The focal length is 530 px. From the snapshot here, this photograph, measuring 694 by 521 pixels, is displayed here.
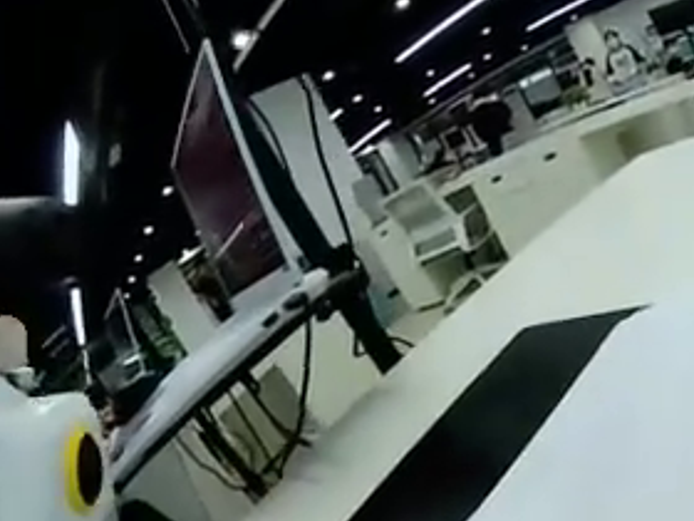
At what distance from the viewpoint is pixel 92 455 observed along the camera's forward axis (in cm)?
15.8

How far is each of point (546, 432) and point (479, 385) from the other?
0.387 feet

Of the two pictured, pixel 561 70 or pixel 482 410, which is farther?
pixel 561 70

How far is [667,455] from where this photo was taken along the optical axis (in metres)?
0.177

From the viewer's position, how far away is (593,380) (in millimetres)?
278

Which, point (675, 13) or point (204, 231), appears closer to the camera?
point (204, 231)

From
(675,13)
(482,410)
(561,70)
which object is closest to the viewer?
(482,410)

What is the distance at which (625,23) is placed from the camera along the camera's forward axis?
5264 millimetres

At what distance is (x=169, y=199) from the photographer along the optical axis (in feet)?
19.231

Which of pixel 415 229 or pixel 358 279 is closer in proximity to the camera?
pixel 358 279

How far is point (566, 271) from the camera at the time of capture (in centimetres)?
50.7

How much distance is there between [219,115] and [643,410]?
417mm

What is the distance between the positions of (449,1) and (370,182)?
260.3 cm

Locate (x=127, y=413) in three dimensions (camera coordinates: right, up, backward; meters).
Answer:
(-0.288, -0.165, -0.604)

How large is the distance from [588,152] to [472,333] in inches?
87.74

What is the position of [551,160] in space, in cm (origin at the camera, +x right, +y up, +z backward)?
(97.3, 52.7, -244.3)

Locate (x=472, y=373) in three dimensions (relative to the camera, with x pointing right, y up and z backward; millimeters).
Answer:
(101, -91, -408)

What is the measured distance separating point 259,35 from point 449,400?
13.331 feet

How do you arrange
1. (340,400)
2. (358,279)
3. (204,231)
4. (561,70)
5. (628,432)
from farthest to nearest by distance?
(561,70)
(340,400)
(204,231)
(358,279)
(628,432)

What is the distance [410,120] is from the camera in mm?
6013

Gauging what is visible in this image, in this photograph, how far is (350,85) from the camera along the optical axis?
6.011 metres

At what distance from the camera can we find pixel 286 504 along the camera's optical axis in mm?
407

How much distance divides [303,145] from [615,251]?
4654 millimetres
